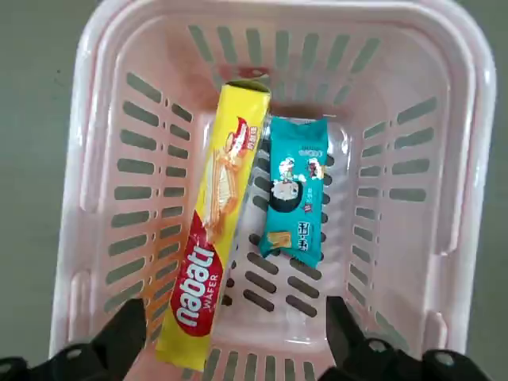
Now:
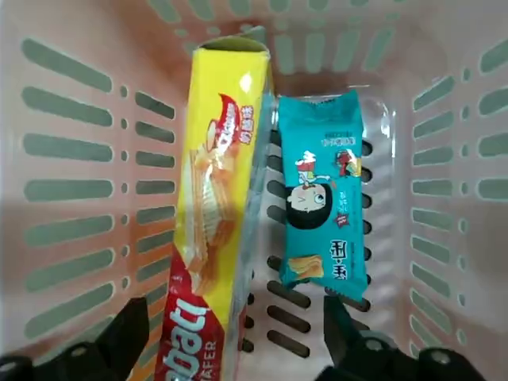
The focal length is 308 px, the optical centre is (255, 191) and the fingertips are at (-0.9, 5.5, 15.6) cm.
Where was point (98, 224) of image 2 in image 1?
[144, 192]
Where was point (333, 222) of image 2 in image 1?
[301, 209]
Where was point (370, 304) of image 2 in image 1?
[321, 274]
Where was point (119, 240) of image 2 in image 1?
[153, 206]
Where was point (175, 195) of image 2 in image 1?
[186, 179]
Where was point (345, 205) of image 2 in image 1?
[311, 198]
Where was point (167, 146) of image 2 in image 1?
[185, 142]
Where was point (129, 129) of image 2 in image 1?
[166, 129]
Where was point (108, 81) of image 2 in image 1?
[160, 95]
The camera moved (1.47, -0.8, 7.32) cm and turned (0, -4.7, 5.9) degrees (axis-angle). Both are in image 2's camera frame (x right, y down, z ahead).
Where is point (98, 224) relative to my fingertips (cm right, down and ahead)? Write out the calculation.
Same point in image 1: (144, 192)
Lens distortion: small
Corrected for the turn = (144, 192) rotated by (0, 4.7, -5.9) degrees = (172, 202)
Shift in x = 172 - 98 = 74 px
Pixels from centre = 172 - 255 = -83 px
Depth = (focal length * move right - pixels from centre * move ahead) / shift = (308 * 1.47 - (-83) * 7.32) / 74 = (452.76 - (-607.56)) / 74 = 1060.32 / 74 = 14.3 cm
Right of the camera = (x - centre x) * depth / focal length = (98 - 255) * 14.3 / 308 = -7.3 cm
Down from the camera = (y - centre y) * depth / focal length = (224 - 191) * 14.3 / 308 = 1.5 cm
From the fingertips = (right, down, depth) - fingertips = (-7.3, 1.5, 14.3) - (-0.9, 5.5, 15.6) = (-6.4, -4.0, -1.3) cm
Would closing now pinch that exact spot? no
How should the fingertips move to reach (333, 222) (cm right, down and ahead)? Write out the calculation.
Same point in image 1: (301, 209)
Lens distortion: small
Corrected for the turn = (301, 209) rotated by (0, 4.7, -5.9) degrees = (329, 203)
Shift in y = 203 - 222 = -19 px
Pixels from centre = 203 - 191 = 12 px
Depth = (focal length * move down - pixels from centre * move ahead) / shift = (308 * (-0.8) - 12 * 7.32) / (-19) = (-246.4 - 87.84) / (-19) = -334.24 / (-19) = 17.6 cm
Right of the camera = (x - centre x) * depth / focal length = (333 - 255) * 17.6 / 308 = 4.5 cm
Down from the camera = (y - centre y) * depth / focal length = (222 - 191) * 17.6 / 308 = 1.8 cm
From the fingertips = (right, down, depth) - fingertips = (4.5, 1.8, 17.6) - (-0.9, 5.5, 15.6) = (5.4, -3.7, 2.0) cm
Would closing now pinch that exact spot? no
